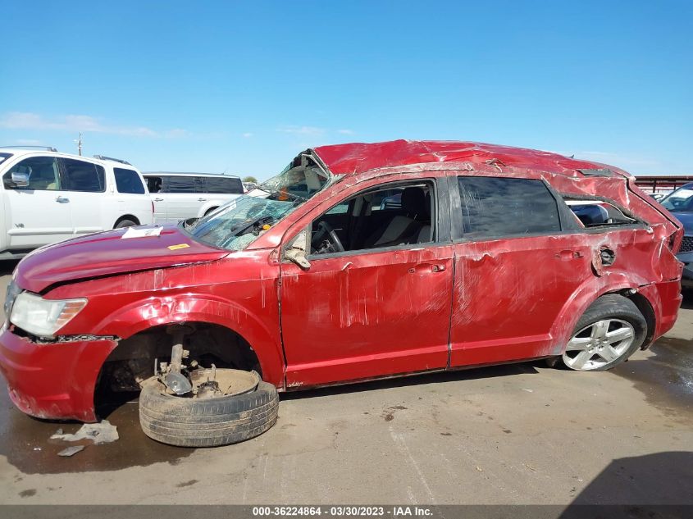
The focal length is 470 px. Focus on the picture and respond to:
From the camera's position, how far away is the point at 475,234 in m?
3.41

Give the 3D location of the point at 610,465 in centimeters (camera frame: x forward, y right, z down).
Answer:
(278, 156, 121)

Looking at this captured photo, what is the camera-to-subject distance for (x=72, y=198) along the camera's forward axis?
7949 millimetres

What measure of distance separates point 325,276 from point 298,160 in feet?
4.52

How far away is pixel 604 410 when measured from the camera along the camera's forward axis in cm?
344

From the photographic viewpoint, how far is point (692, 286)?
6051mm

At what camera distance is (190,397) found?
9.65 feet

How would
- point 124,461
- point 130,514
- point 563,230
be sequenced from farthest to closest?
point 563,230, point 124,461, point 130,514

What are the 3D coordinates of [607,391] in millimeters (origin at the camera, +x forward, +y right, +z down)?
(3734, 2061, 1043)

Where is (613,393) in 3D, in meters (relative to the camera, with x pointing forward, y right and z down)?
(3.70, 2.09, 1.05)

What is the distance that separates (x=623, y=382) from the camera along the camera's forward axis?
12.9 feet

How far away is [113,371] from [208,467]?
997 mm

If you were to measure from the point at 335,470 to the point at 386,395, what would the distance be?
969mm

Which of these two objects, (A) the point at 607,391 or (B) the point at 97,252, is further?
(A) the point at 607,391

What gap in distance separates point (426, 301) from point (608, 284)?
1.55 m

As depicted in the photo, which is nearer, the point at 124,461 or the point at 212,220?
the point at 124,461

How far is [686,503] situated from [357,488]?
1.72 m

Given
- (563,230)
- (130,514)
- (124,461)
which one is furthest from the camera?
(563,230)

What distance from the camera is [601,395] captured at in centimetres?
366

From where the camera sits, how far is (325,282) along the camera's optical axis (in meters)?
3.04

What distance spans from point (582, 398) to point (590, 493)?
47.1 inches

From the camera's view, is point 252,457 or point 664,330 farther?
point 664,330

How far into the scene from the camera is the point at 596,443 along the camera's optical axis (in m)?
3.01
